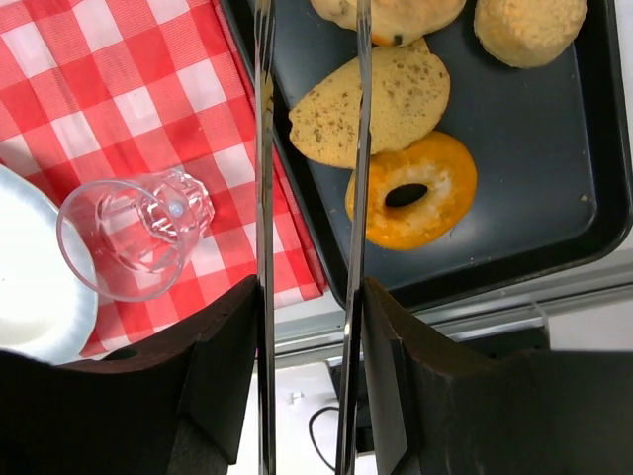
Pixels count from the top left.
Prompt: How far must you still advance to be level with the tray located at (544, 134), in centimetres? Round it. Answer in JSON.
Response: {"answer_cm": 17}

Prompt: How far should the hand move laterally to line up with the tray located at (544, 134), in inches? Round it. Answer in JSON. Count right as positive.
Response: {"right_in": 7}

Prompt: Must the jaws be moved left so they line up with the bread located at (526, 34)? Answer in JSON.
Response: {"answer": false}

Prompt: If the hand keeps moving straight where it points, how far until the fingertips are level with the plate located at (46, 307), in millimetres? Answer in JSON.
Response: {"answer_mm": 92}

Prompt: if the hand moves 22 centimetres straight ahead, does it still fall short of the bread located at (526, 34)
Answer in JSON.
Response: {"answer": false}

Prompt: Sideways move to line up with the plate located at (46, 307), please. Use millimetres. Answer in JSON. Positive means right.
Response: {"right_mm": -248}

